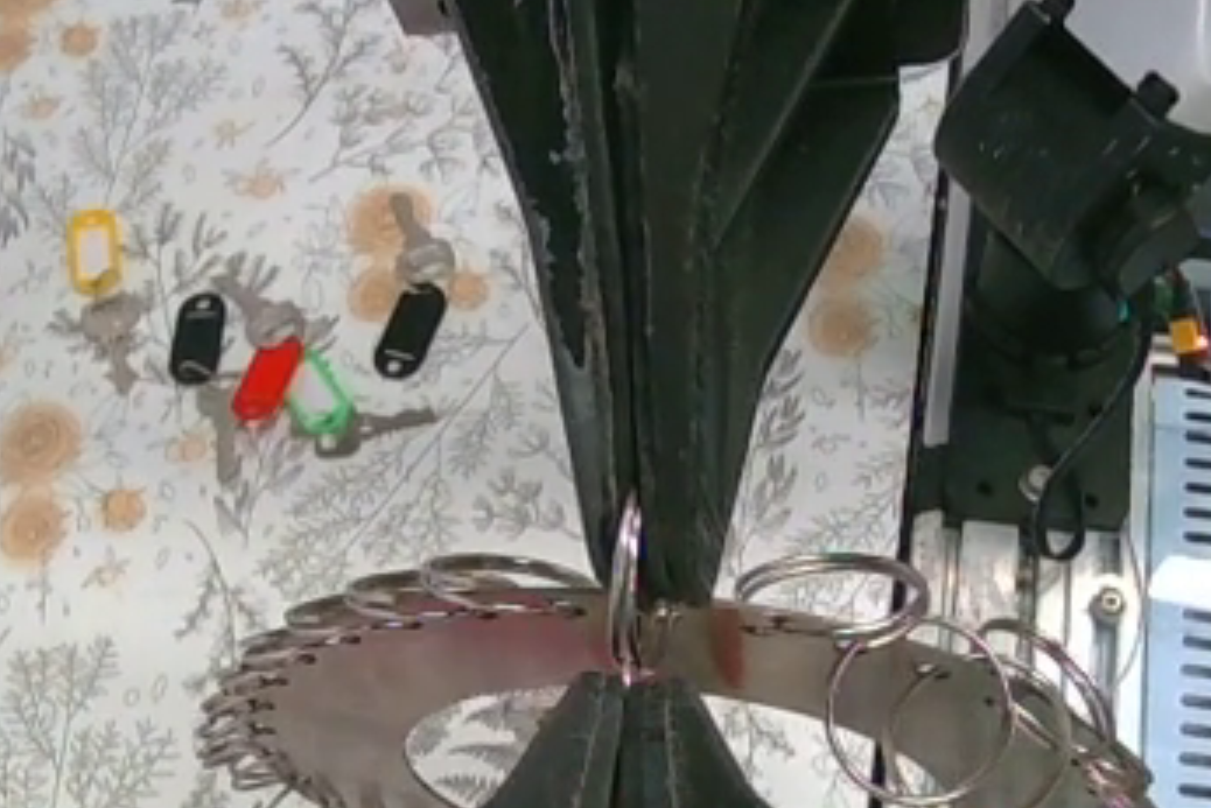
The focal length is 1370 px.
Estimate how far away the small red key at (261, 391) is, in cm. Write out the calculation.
True size ≈ 3.9 cm
Edges: (248, 421), (284, 342)
Size in the image = √((284 - 248)² + (421 - 342)²) = 87 px
Distance from the camera = focal length × true size / size in the image = 1370 × 3.9 / 87 = 61.4 cm
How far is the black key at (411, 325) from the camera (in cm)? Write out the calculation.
True size ≈ 4.6 cm
Edges: (388, 374), (433, 283)
Size in the image = √((433 - 388)² + (374 - 283)²) = 102 px
Distance from the camera = focal length × true size / size in the image = 1370 × 4.6 / 102 = 61.8 cm
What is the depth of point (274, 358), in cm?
58.3
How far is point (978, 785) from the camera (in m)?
0.180
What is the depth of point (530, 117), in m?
0.133
